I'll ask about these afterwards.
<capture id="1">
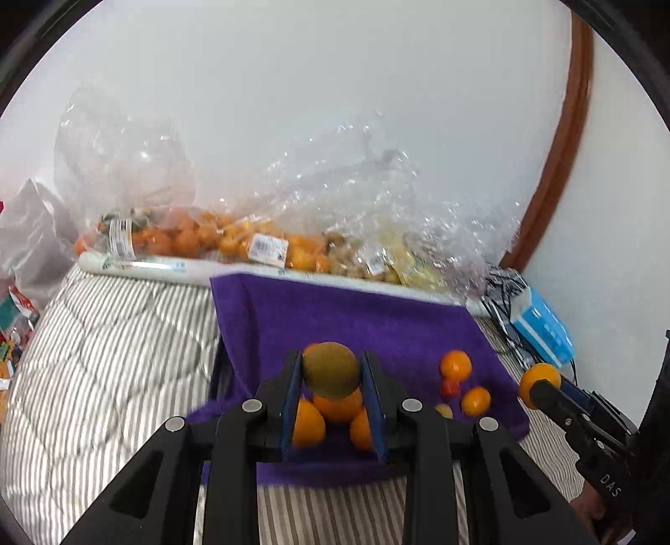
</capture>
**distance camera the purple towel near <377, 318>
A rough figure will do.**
approximately 13 inches

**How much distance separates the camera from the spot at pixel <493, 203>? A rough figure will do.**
approximately 20 inches

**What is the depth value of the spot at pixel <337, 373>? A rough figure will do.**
approximately 4 inches

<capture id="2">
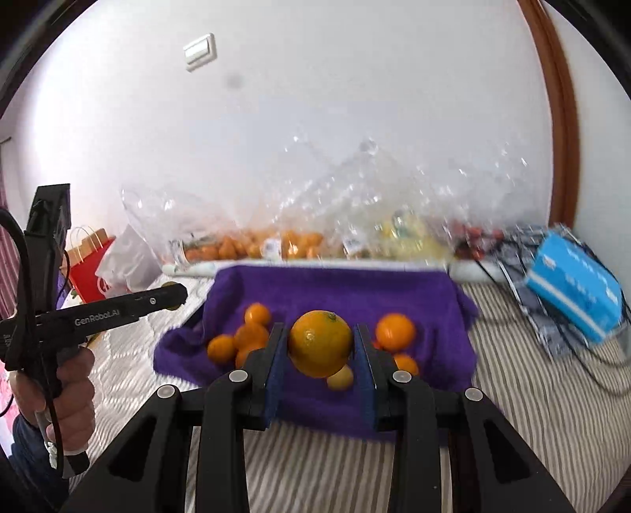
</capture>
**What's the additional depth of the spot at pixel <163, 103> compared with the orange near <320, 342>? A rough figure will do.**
approximately 12 inches

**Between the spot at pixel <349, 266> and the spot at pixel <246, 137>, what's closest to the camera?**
the spot at pixel <349, 266>

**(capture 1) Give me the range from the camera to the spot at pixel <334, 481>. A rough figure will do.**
approximately 6 inches

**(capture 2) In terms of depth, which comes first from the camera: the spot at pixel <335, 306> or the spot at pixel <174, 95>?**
the spot at pixel <335, 306>

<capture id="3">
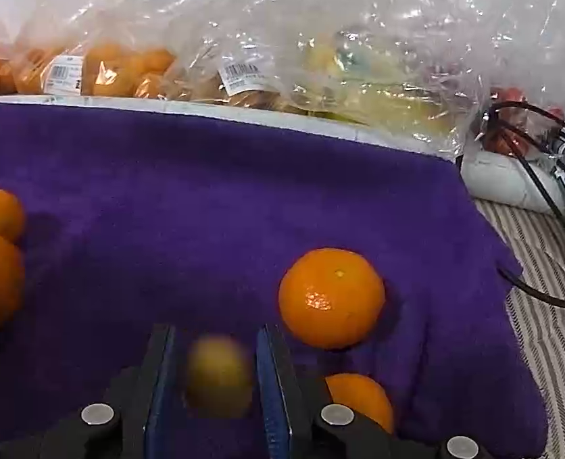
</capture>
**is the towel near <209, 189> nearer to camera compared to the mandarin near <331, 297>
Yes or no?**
no

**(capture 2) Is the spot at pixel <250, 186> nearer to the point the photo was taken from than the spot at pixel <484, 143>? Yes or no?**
no

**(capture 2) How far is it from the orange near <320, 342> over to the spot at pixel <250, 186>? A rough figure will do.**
approximately 19 inches

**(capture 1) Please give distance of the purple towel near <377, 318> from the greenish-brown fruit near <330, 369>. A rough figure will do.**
approximately 9 inches

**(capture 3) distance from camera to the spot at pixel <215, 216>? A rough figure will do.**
approximately 9 inches

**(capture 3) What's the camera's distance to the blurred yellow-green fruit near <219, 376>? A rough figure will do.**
approximately 4 inches

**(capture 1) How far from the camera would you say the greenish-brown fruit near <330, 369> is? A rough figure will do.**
approximately 4 inches

